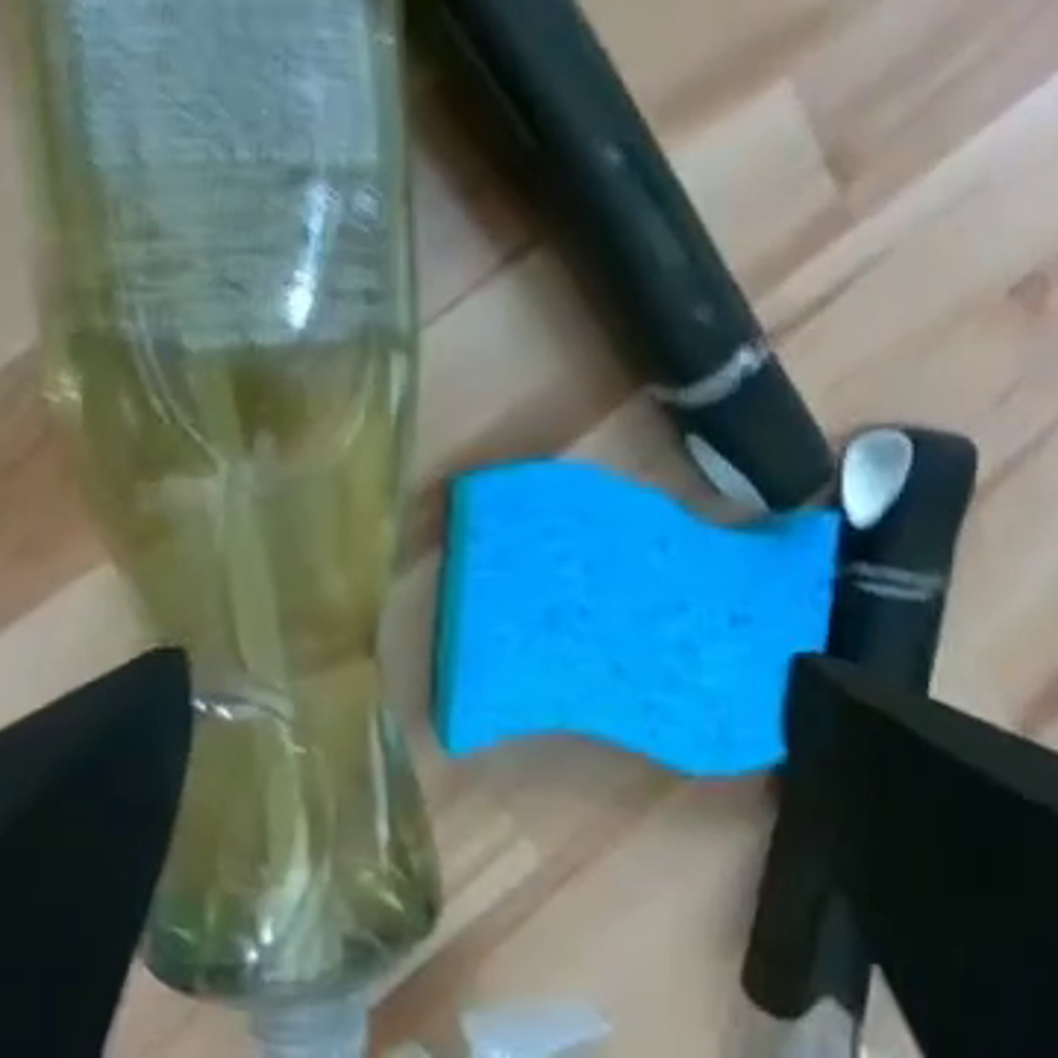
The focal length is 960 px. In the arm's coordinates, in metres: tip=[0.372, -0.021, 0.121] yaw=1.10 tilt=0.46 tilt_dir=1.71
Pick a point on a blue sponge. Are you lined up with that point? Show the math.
Blue sponge: at (630, 615)
Going straight down, the gripper lands at: (342, 617)
Gap right in the picture ≈ 0.081 m
Gap up in the picture ≈ -0.010 m
Picture right, in the arm's axes = (cos(yaw), sin(yaw)) = (cos(1.10), sin(1.10)) = (0.454, 0.891)
Picture up, in the arm's axes = (-sin(yaw), cos(yaw)) = (-0.891, 0.454)
Move = gap right * picture right + gap up * picture up = 0.081 * (0.454, 0.891) + (-0.010) * (-0.891, 0.454) = (0.046, 0.068) m
Target = tip + move = (0.372, -0.021) + (0.046, 0.068) = (0.418, 0.047) m
Length of the move = sqrt(0.046^2 + 0.068^2) = 0.082 m
Lined up (within 0.02 m)? 0.082 >= 0.02, so no
